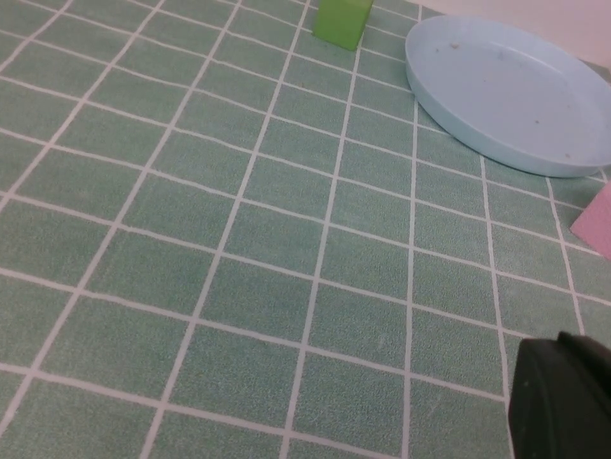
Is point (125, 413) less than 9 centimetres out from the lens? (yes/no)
no
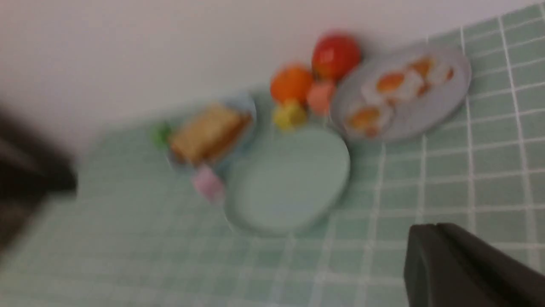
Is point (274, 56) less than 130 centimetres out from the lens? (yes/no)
yes
